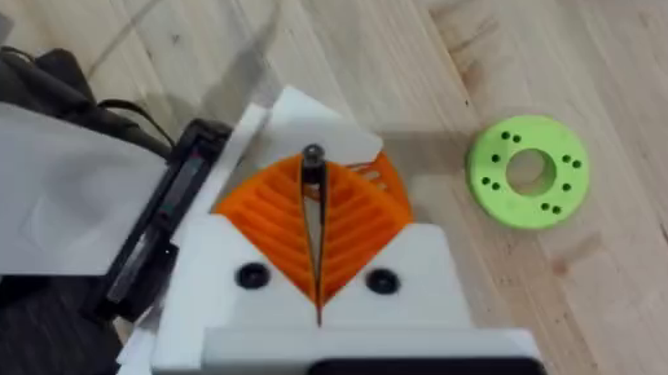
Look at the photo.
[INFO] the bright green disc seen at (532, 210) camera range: 37 cm.
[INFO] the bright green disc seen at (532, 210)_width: 9 cm.
